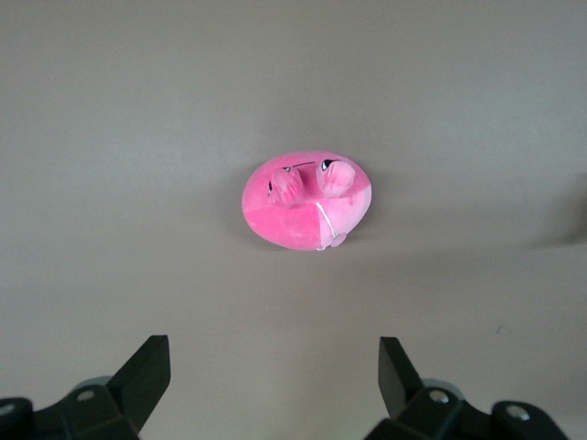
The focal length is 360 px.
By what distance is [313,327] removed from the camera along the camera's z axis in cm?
63.8

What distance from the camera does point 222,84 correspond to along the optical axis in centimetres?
58.7

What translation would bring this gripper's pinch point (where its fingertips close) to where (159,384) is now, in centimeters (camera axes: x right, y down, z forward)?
(-4.6, 0.3, -2.0)

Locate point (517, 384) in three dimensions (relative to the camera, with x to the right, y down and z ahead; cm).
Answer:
(40.5, 29.4, 64.4)

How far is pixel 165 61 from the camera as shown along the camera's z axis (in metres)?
0.584

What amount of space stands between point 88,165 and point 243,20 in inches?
14.09

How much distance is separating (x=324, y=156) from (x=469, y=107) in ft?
0.918

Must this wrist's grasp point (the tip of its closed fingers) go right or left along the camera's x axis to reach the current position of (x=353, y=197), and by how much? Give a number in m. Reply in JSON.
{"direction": "right", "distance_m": 0.087}

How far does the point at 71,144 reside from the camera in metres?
0.604

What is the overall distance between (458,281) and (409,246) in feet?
0.357

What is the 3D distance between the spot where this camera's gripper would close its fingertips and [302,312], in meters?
0.481

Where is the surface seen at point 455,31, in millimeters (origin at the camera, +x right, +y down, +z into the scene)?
(257, -311, 569)

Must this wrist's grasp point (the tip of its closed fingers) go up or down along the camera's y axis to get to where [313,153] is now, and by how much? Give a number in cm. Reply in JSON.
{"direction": "up", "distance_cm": 16.1}

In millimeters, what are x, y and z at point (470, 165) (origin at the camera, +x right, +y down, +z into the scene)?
(294, -98, 595)

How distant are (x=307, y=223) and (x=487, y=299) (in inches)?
14.89

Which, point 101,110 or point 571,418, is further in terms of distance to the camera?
point 571,418

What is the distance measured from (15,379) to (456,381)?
81.9 centimetres

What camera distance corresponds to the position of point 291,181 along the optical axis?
1.372ft

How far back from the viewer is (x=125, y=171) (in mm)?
609

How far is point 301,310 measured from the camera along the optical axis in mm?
635

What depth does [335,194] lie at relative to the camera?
43.4cm

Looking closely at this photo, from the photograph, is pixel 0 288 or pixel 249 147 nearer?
pixel 249 147

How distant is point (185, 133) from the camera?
59.9 cm

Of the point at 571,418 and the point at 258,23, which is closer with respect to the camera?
the point at 258,23

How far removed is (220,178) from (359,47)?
315mm
